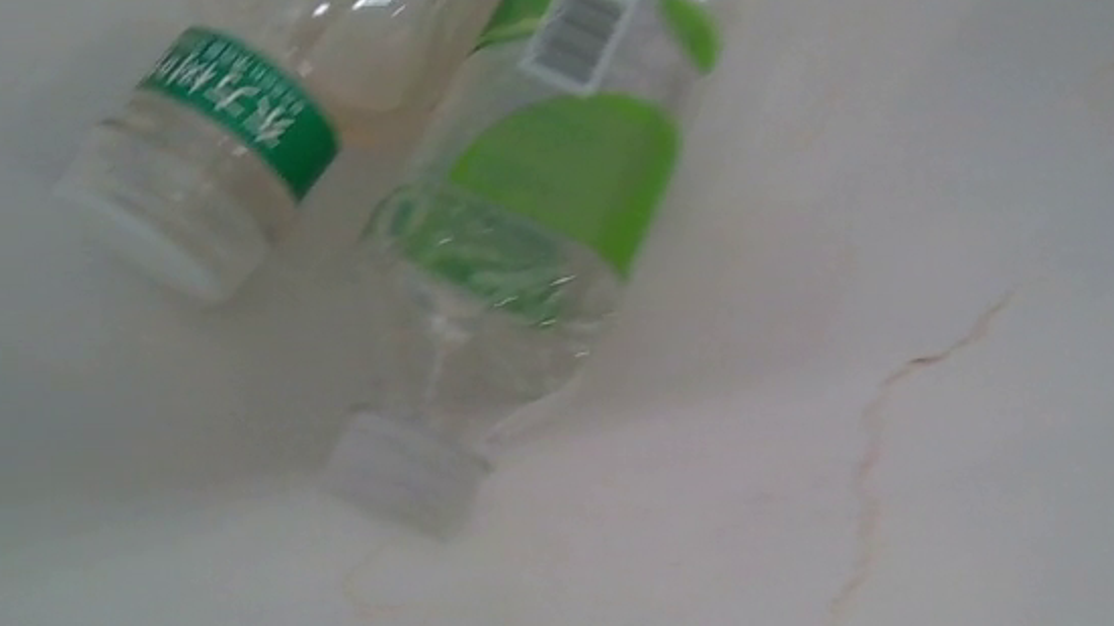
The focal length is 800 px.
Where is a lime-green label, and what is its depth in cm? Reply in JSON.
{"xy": [537, 183], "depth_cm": 17.0}
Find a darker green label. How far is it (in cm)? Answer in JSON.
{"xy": [246, 104], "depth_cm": 16.8}
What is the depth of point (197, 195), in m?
0.164
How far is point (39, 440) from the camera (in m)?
0.185
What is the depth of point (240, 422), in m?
0.196
